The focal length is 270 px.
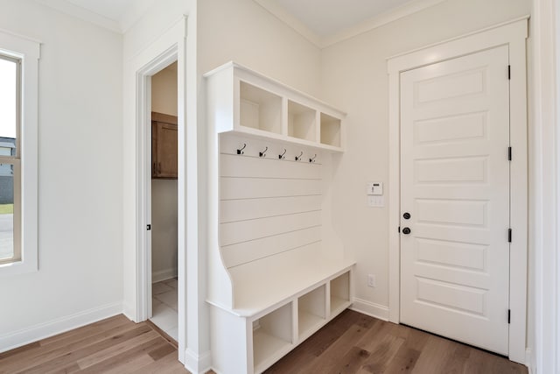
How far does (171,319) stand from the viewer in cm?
262

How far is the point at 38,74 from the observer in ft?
7.38

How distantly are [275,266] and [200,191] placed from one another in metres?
0.97

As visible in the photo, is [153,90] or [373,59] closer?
[373,59]

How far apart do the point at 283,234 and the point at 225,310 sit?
0.88 metres

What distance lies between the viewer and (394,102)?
250cm

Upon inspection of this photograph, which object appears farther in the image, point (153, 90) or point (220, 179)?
point (153, 90)

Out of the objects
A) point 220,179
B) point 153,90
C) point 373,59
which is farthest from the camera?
point 153,90

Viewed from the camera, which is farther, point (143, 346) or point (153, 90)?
point (153, 90)

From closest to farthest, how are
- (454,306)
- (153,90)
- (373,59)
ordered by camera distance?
(454,306), (373,59), (153,90)

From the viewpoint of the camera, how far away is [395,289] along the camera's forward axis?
2.49 metres

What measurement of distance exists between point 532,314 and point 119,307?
348 cm

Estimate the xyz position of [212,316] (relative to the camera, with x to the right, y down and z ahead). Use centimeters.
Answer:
(-47, 90, 188)

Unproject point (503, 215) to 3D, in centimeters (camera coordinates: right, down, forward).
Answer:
(167, 21, 201)

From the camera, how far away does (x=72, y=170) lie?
7.94 feet

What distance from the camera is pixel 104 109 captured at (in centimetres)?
261

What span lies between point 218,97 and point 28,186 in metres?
1.77

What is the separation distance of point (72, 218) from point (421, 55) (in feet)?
11.2

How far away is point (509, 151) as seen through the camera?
198 centimetres

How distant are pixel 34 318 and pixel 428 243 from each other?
11.1 ft

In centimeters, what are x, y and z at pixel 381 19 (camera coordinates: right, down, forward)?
(97, -160, 257)

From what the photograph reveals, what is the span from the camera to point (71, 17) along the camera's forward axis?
2.41m

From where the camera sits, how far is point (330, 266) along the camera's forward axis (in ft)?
8.59
